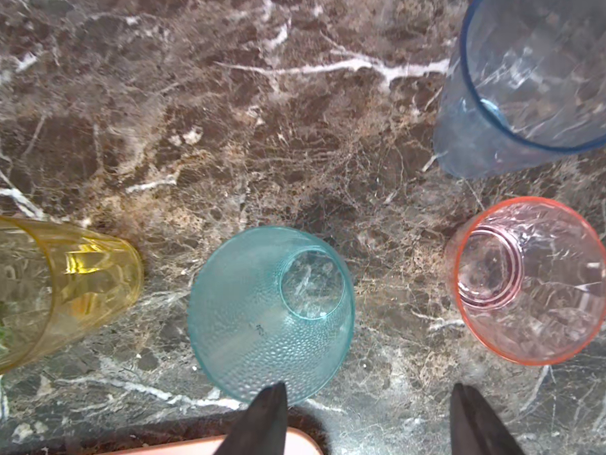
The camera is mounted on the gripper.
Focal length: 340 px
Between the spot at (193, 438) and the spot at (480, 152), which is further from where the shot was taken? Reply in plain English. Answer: My answer is the spot at (193, 438).
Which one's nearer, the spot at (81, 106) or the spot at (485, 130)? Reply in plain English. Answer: The spot at (485, 130) is closer.
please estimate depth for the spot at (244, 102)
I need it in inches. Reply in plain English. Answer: 11.7 inches from the camera.
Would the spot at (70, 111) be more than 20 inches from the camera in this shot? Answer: no
